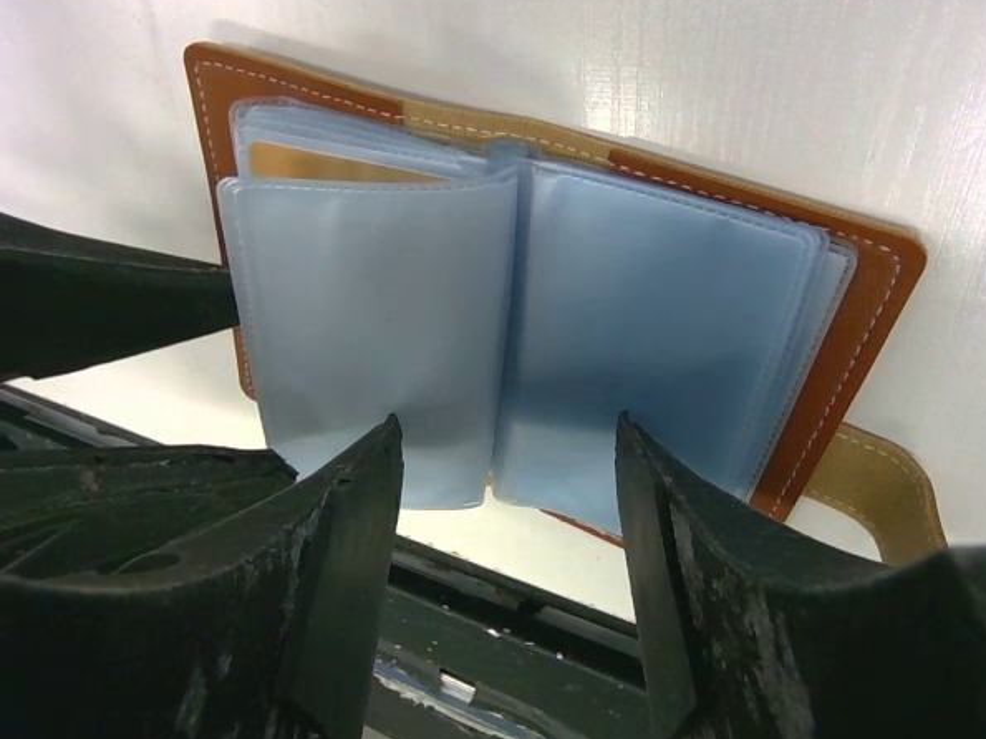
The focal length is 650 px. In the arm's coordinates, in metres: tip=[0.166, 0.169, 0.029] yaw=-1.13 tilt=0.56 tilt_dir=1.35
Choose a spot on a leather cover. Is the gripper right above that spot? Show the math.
Leather cover: pixel (226, 77)
Spot straight below the gripper: (526, 417)
Offset right in the picture ≈ -0.081 m
Offset up in the picture ≈ 0.072 m
Picture right, in the arm's axes = (cos(yaw), sin(yaw)) = (cos(-1.13), sin(-1.13)) = (0.427, -0.904)
Picture up, in the arm's axes = (-sin(yaw), cos(yaw)) = (0.904, 0.427)
Move = offset right × picture right + offset up × picture up = -0.081 × (0.427, -0.904) + 0.072 × (0.904, 0.427) = (0.031, 0.104) m
New position = tip + move = (0.166, 0.169) + (0.031, 0.104) = (0.197, 0.273) m
Length of the move = √(0.031² + 0.104²) = 0.109 m
Lined up (within 0.02 m)? 0.109 ≥ 0.02, so no
